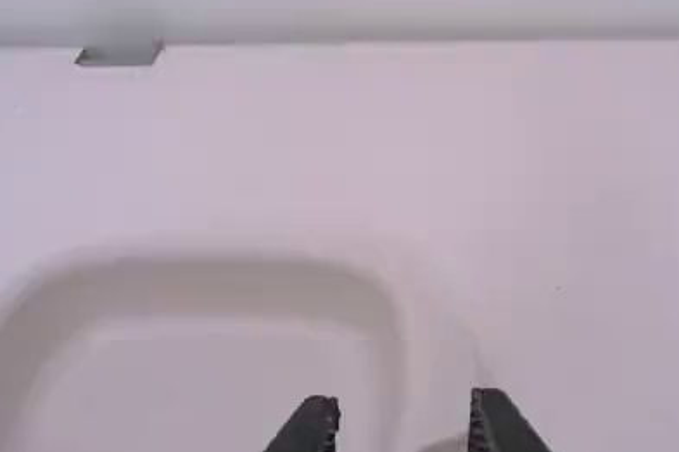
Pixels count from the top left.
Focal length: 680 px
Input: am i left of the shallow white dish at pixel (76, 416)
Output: no
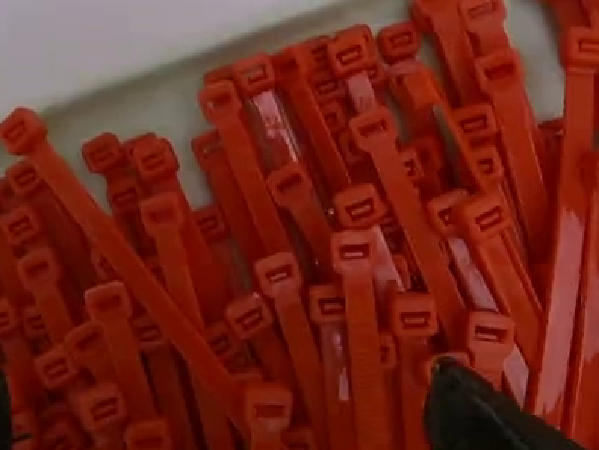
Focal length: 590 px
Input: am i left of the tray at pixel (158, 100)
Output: no
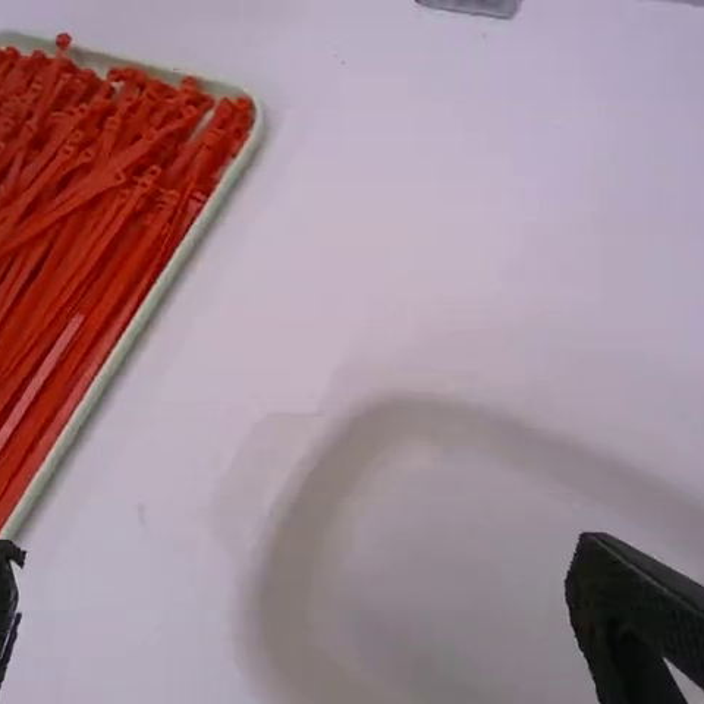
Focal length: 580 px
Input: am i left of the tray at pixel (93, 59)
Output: no
